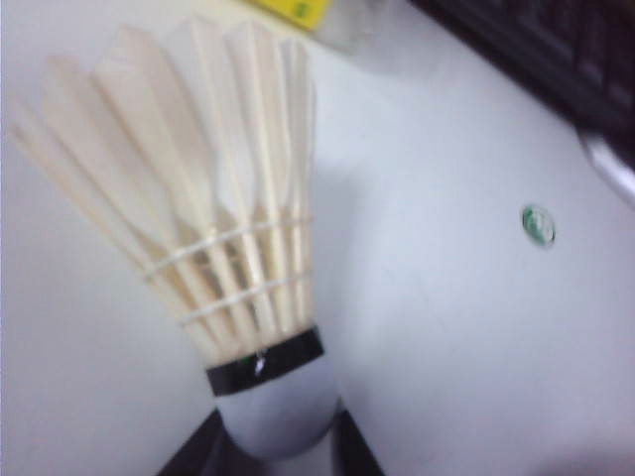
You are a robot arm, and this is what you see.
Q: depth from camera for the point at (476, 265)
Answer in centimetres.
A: 16.2 cm.
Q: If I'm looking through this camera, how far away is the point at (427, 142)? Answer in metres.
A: 0.181 m.
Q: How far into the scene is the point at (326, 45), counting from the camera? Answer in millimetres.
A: 181 mm.
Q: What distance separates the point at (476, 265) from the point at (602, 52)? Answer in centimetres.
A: 14.5 cm.
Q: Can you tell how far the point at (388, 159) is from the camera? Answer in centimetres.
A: 16.7 cm.
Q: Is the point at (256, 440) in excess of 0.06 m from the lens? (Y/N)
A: Y.
